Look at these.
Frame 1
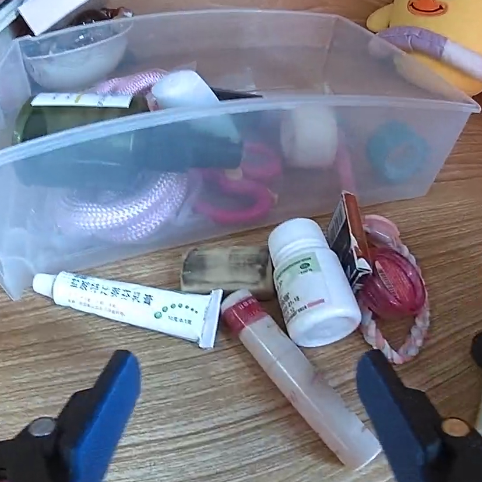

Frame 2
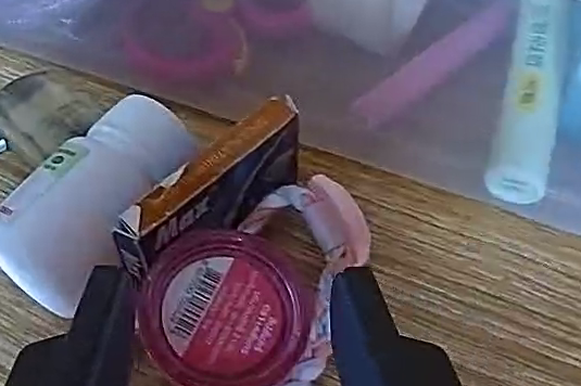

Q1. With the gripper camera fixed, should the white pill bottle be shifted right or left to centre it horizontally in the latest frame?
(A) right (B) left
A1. (A) right

